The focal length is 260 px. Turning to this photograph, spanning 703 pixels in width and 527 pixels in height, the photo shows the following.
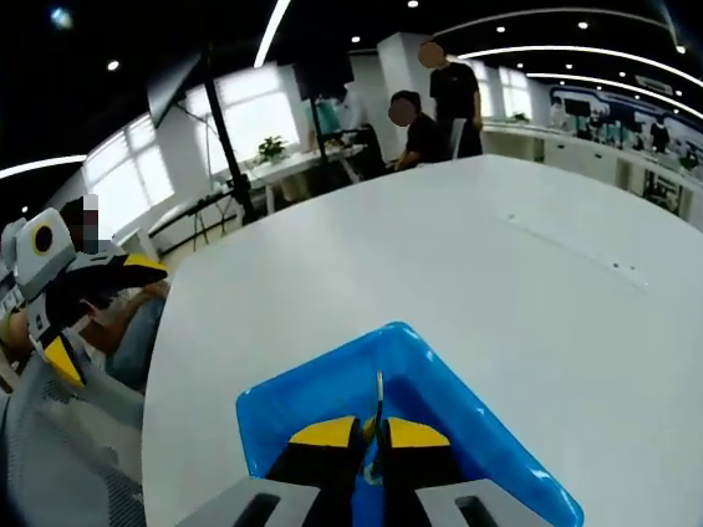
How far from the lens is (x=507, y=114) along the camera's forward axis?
4.197 m

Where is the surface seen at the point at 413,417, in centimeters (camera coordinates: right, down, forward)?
(4.1, 10.3, 15.2)

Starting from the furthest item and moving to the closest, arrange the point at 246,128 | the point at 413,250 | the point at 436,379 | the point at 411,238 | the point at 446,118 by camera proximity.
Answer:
1. the point at 246,128
2. the point at 446,118
3. the point at 411,238
4. the point at 413,250
5. the point at 436,379

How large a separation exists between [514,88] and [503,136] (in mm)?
3208

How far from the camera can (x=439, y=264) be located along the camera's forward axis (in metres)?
0.313

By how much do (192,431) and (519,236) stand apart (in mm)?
465

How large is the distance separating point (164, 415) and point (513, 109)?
6.438 meters

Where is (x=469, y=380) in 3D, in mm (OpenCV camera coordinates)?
(88, 87, 169)

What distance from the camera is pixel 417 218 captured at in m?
0.451

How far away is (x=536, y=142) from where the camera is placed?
2662mm

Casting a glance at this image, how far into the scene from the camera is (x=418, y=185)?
0.632m

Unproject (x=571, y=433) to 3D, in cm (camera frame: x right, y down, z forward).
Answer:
(14.8, 11.0, 10.2)

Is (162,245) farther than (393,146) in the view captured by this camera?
No

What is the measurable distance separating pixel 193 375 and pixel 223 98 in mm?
4310

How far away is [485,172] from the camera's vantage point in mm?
677

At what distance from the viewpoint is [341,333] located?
248mm

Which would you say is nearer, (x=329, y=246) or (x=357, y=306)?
(x=357, y=306)

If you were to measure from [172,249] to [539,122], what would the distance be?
774.4 cm

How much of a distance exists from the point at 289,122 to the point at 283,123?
0.100 m

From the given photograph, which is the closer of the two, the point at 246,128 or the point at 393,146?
the point at 246,128

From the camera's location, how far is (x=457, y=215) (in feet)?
1.414

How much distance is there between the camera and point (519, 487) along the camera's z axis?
0.236 ft

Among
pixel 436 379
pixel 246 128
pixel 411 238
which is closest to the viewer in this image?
pixel 436 379
